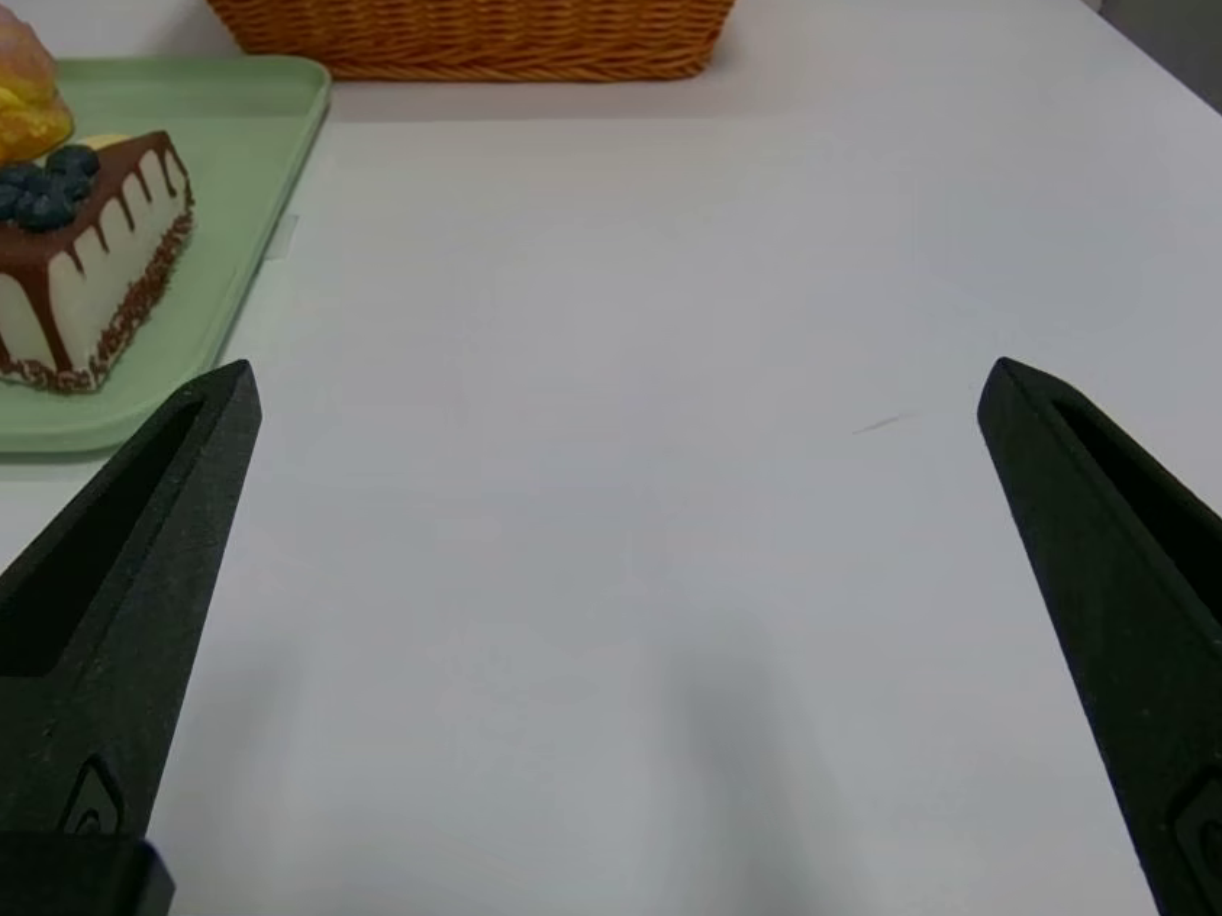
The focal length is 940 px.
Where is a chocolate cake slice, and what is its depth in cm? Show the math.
Location: (35, 284)
Edges: (26, 165), (86, 390)
Apparent size = sqrt((86 - 26)**2 + (390 - 165)**2) = 233 px
Actual size ~ 6.8 cm
Distance from the camera = focal length * actual size / apparent size = 940 * 6.8 / 233 = 27.4 cm
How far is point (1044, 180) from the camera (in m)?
0.367
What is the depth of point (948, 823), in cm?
18.1
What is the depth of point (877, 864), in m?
0.176
